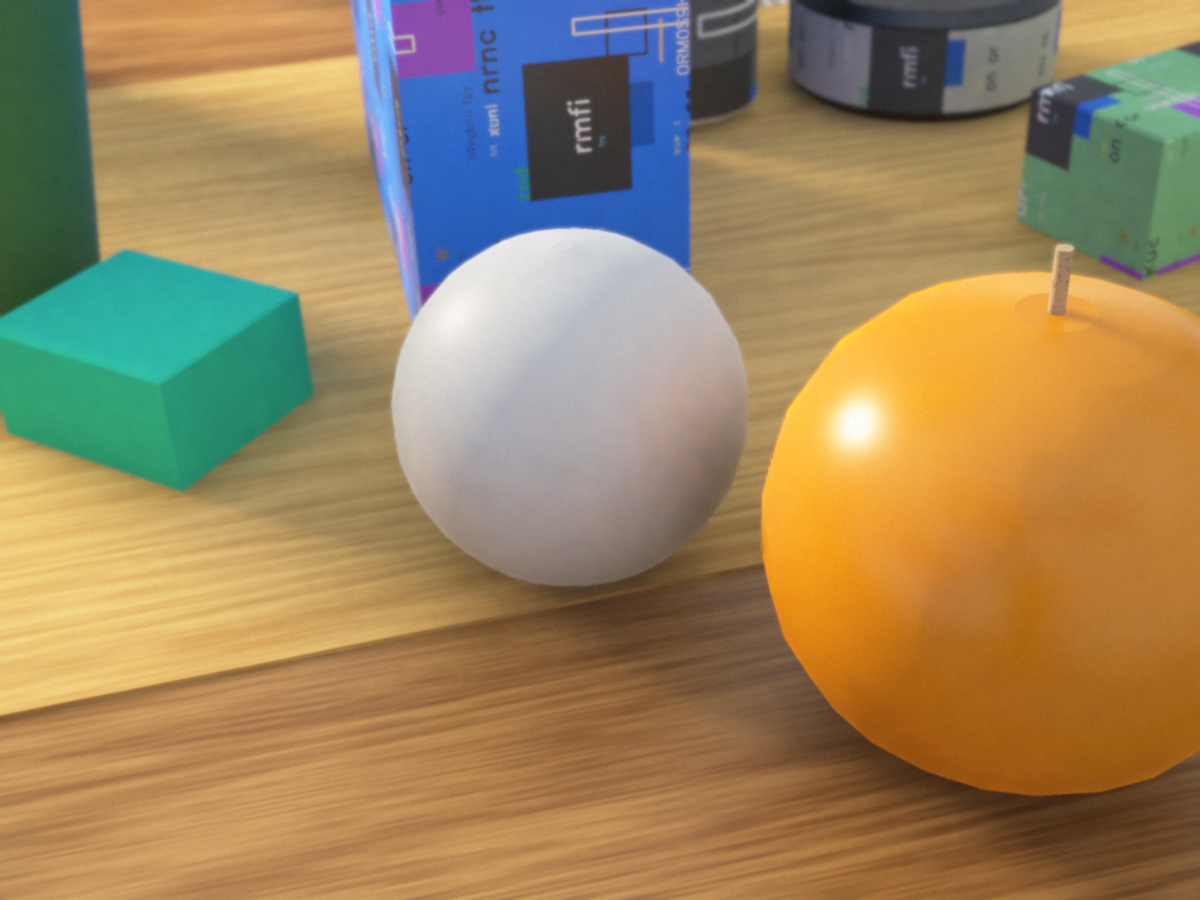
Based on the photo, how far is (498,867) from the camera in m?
0.252

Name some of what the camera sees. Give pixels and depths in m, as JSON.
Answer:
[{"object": "ball", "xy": [570, 407], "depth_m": 0.268}]

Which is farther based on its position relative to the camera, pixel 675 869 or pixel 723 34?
pixel 723 34

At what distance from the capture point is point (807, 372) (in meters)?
0.374

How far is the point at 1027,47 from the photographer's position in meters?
0.490

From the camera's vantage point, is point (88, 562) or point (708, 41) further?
point (708, 41)

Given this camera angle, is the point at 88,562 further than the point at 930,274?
No

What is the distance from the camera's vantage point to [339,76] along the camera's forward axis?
0.552 metres

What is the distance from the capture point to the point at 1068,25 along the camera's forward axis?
1.870ft

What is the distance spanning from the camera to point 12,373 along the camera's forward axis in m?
0.351

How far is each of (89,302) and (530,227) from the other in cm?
9.8

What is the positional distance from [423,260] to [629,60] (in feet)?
0.198

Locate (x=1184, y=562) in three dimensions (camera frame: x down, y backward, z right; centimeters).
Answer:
(1.5, -21.7, 7.8)

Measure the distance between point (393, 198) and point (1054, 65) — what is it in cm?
22.9

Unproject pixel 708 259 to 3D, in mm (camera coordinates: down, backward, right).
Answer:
(-50, -425, 28)

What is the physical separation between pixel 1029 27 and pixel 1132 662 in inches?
12.39

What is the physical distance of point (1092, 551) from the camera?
21.5 cm

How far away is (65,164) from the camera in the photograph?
0.380 m
